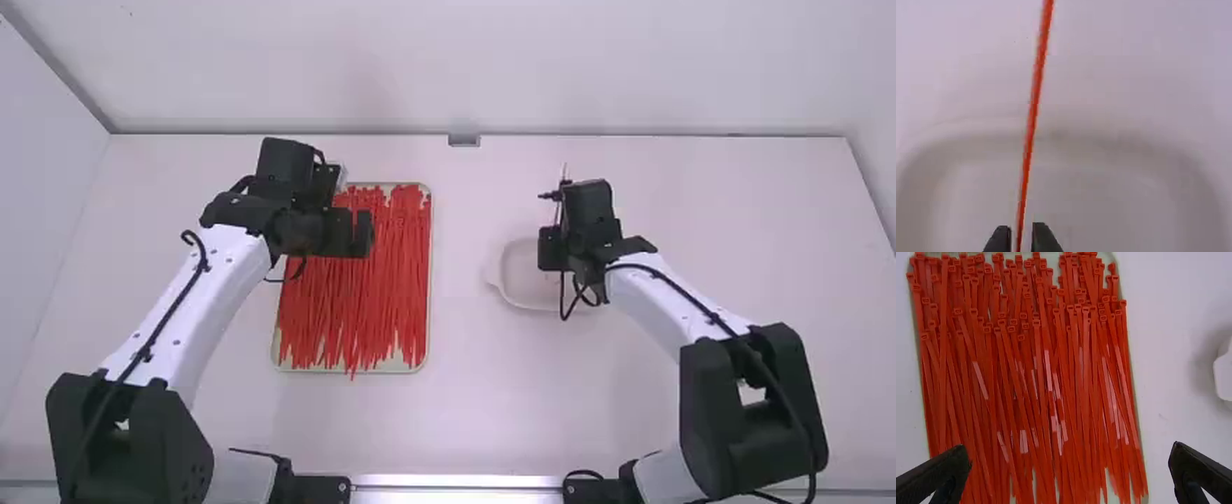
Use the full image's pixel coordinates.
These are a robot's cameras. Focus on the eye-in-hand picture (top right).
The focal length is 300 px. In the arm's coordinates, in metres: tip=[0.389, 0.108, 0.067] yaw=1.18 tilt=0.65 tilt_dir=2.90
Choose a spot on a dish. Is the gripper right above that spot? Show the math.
Dish: at (1134, 196)
Spot straight below the gripper: (1042, 215)
Error right in the picture ~ 0.058 m
Error up in the picture ~ 0.011 m
Picture right, in the arm's axes = (cos(yaw), sin(yaw)) = (cos(1.18), sin(1.18)) = (0.381, 0.925)
Picture up, in the arm's axes = (-sin(yaw), cos(yaw)) = (-0.925, 0.381)
Move = error right * picture right + error up * picture up = 0.058 * (0.381, 0.925) + 0.011 * (-0.925, 0.381) = (0.012, 0.058) m
Target = tip + move = (0.389, 0.108) + (0.012, 0.058) = (0.401, 0.166) m
Distance to move = sqrt(0.012**2 + 0.058**2) = 0.059 m
Lined up (within 0.02 m)? 0.059 >= 0.02, so no
